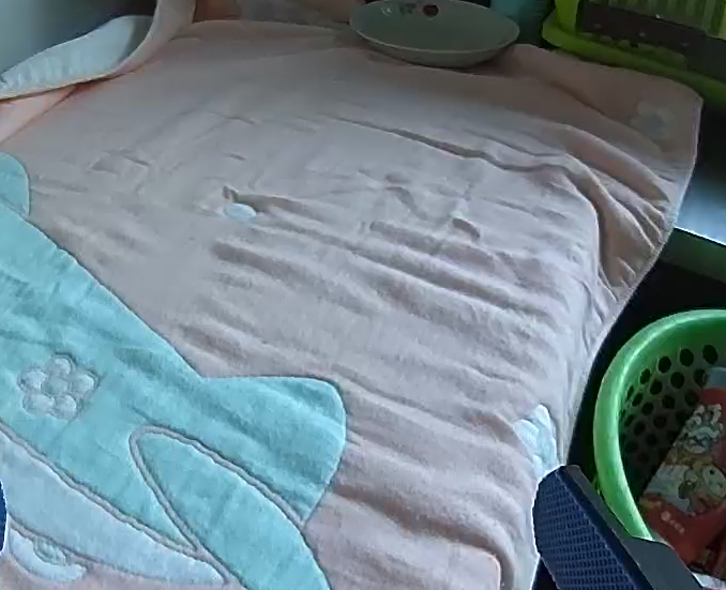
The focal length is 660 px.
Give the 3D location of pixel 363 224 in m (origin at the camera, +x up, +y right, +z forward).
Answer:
(0.043, 0.001, 0.402)

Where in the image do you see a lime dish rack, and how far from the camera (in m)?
(714, 44), 0.525 m

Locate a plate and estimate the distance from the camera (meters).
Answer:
(433, 32), 0.687 meters

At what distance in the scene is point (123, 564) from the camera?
21.8 cm

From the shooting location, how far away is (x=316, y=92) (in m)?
0.551

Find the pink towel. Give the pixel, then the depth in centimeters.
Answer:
[210, 258], 36.3 centimeters

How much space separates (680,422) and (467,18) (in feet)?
1.597

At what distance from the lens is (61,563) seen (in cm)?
21.3

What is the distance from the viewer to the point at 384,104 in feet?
1.769

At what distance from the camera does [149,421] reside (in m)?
0.272

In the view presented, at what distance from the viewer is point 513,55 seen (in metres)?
0.627

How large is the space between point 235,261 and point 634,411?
0.935ft

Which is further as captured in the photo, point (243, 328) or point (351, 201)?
point (351, 201)

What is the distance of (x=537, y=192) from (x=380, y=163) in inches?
4.41

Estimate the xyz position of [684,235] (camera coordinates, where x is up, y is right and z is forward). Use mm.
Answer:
(43, 240, 449)

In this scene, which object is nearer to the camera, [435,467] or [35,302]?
[435,467]

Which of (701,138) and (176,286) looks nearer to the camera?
(176,286)

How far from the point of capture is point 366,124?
512mm

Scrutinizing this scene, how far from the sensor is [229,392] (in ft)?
0.946

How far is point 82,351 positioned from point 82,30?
0.430m
